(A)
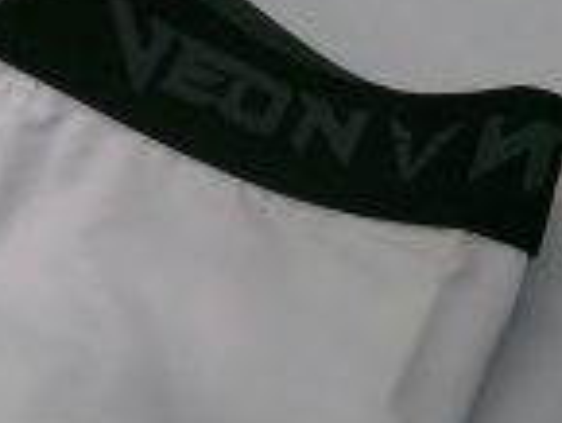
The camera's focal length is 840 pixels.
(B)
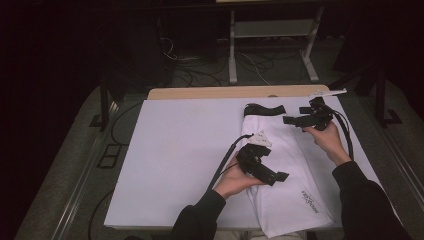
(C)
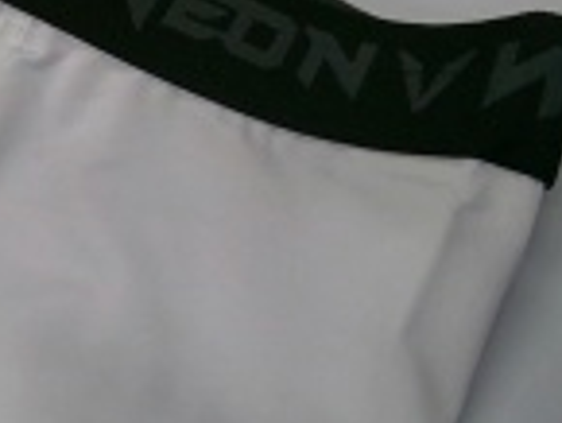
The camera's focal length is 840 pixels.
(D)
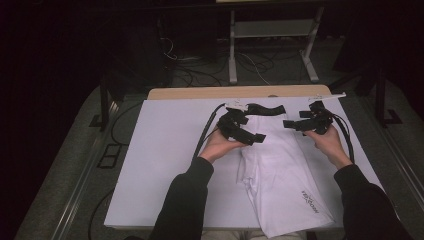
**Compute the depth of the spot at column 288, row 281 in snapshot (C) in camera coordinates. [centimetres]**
18.7 centimetres

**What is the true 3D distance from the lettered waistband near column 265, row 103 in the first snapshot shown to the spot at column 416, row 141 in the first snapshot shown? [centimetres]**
3.6 centimetres

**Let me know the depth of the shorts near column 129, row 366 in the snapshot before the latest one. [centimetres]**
17.8 centimetres

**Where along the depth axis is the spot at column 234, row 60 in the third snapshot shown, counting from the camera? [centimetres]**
19.4 centimetres

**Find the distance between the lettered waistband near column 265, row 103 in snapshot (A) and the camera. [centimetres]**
20.4 centimetres

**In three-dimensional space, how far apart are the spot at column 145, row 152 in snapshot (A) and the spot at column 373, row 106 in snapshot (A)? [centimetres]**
5.7 centimetres

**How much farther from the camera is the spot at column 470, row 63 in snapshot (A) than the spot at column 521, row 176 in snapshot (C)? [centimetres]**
6.1 centimetres

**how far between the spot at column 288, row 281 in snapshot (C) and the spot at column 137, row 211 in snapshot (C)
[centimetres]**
4.1 centimetres

